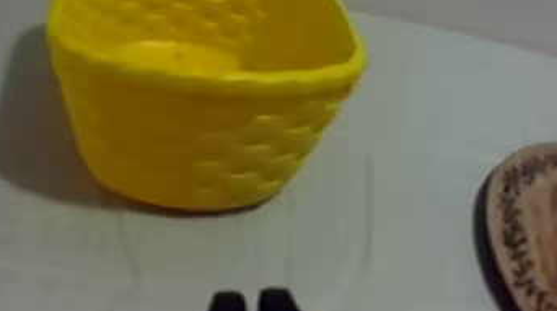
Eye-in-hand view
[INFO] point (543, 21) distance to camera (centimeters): 73.6
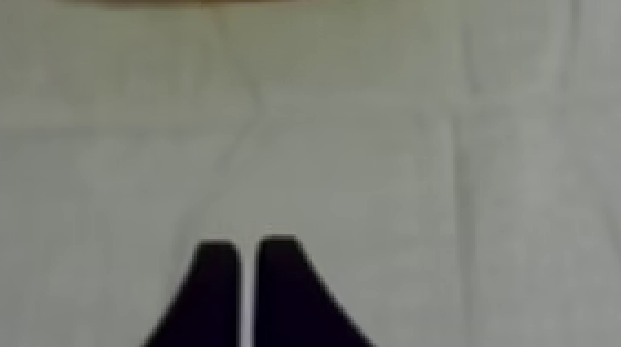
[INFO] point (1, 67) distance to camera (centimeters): 35.2
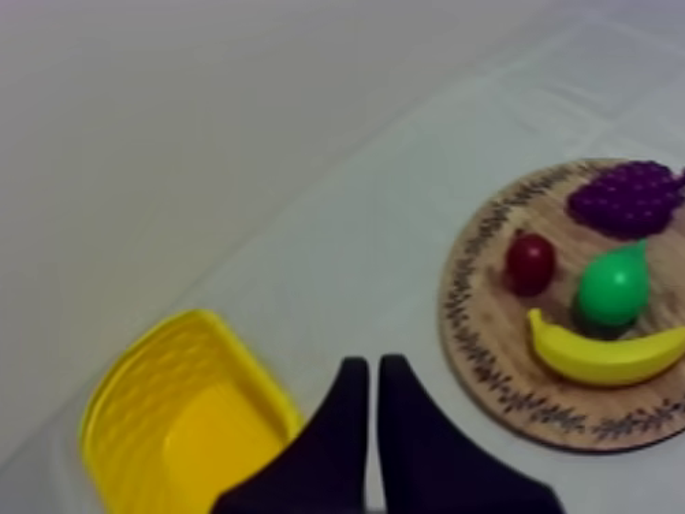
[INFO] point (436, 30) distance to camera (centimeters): 69.3
